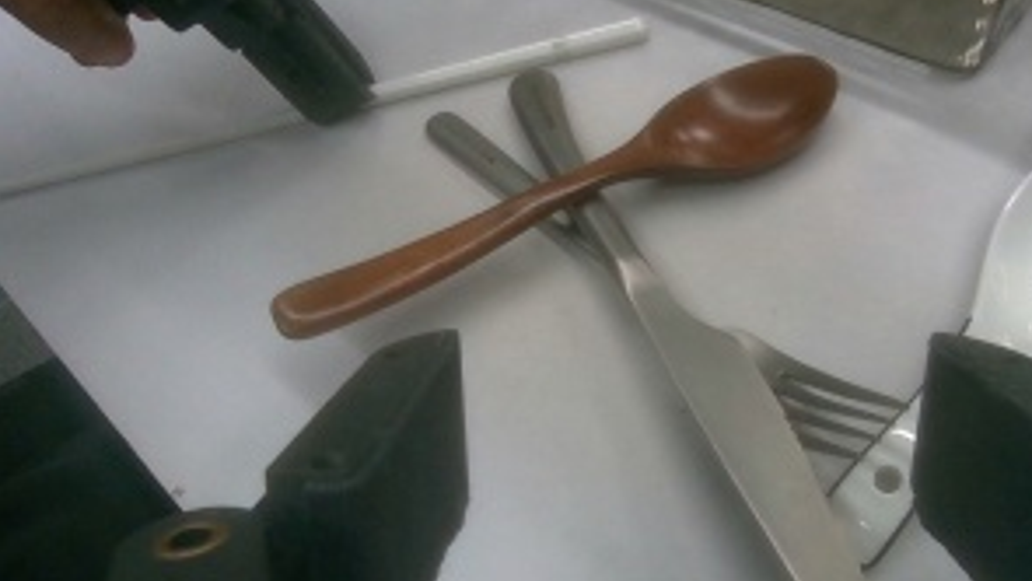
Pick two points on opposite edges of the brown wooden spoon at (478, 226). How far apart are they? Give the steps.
Physical size: about 17.7 cm
Edge pixels: (273, 308), (835, 84)
Size in pixels = sqrt((835 - 273)^2 + (308 - 84)^2) = 605 px
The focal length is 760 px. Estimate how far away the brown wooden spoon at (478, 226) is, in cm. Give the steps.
Depth = focal length * physical size / size in pixels = 760 * 17.7 / 605 = 22.2 cm
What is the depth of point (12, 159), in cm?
28.7
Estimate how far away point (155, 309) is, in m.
0.238
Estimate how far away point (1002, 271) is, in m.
0.201
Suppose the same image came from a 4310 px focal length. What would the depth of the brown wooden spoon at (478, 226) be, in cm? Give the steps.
Depth = focal length * physical size / size in pixels = 4310 * 17.7 / 605 = 126.1 cm
